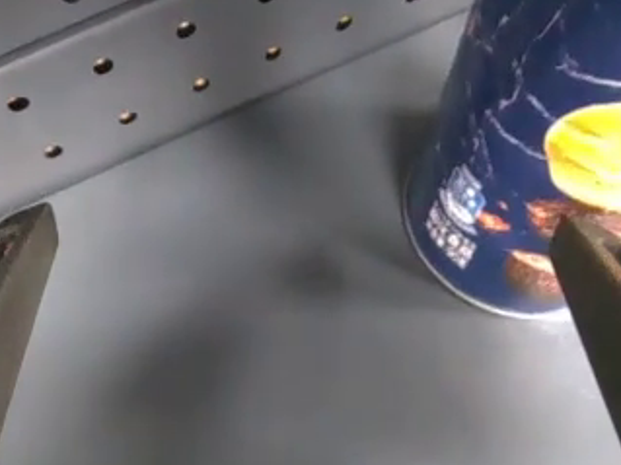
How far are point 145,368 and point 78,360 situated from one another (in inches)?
0.86

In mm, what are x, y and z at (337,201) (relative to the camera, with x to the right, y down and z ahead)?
(9, -10, 217)

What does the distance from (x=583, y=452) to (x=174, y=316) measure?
0.126 meters

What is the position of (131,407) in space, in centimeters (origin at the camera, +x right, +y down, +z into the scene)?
(-5.5, 5.3, 18.9)

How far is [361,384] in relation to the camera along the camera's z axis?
19.1 centimetres

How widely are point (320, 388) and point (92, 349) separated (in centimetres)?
7.3

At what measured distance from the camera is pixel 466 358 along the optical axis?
0.193 meters

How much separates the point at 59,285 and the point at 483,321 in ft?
0.445

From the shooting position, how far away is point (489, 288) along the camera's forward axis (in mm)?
185

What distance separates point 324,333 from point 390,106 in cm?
8.6

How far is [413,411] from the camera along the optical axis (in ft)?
0.612

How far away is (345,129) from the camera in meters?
0.228

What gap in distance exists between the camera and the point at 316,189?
218 millimetres

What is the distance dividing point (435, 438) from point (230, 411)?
60 millimetres

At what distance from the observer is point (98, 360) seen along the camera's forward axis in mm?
195

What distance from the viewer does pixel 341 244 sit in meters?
0.210

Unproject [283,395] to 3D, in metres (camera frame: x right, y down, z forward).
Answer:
(-0.008, 0.049, 0.190)

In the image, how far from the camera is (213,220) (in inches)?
8.41
